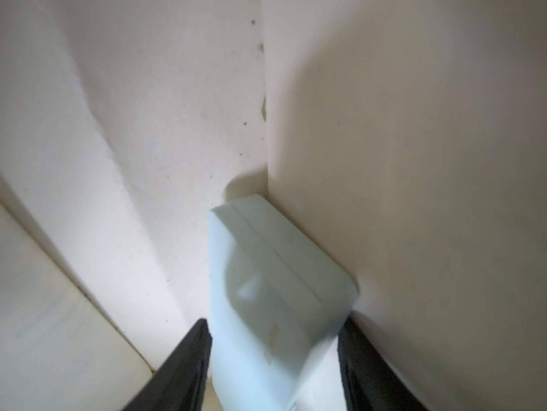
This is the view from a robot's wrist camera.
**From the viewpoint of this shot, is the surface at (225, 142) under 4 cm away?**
No.

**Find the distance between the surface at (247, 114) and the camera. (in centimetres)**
About 8.3 cm.

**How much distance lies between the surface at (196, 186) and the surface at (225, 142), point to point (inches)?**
About 1.0 in.

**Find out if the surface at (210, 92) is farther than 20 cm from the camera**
No.

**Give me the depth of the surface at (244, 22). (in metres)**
About 0.069 m.

